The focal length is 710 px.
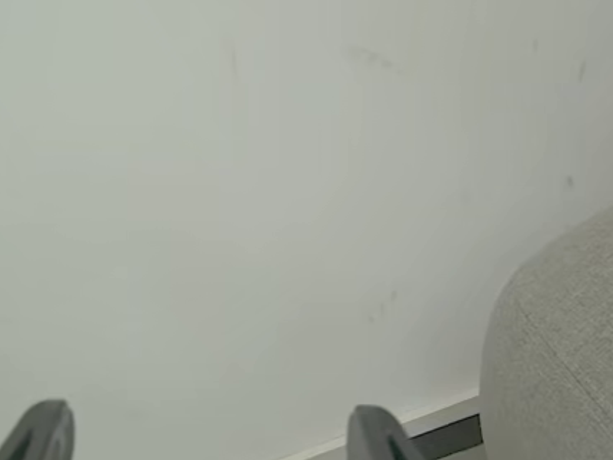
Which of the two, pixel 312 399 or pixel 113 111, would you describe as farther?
pixel 312 399

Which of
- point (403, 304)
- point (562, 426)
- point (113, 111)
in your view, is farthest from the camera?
point (403, 304)

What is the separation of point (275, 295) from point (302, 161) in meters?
0.134

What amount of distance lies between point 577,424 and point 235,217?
15.63 inches

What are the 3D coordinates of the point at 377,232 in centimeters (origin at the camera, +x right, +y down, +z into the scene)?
(6.4, 0.4, 68.9)

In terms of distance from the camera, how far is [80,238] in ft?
2.153

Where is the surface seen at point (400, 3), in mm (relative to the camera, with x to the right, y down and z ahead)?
(72, -179, 625)

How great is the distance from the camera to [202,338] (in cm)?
70.5

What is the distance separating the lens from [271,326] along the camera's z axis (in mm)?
709

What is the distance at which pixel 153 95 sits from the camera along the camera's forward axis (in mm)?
623

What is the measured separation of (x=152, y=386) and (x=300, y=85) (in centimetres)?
33.4

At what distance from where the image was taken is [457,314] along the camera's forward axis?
28.70 inches

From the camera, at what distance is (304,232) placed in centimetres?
68.1

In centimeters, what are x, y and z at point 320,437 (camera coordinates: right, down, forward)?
(1.5, 23.1, 76.4)

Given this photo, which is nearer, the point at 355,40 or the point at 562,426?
the point at 562,426

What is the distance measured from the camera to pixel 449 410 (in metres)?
0.760

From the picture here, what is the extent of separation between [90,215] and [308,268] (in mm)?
214

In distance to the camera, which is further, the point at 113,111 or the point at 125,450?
the point at 125,450

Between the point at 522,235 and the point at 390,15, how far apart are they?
24.0cm

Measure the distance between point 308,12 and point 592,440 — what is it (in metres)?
0.420

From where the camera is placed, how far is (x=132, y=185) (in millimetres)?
646

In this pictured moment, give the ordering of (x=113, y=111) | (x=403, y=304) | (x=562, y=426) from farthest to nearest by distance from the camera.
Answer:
(x=403, y=304) → (x=113, y=111) → (x=562, y=426)

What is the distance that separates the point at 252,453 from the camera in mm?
761
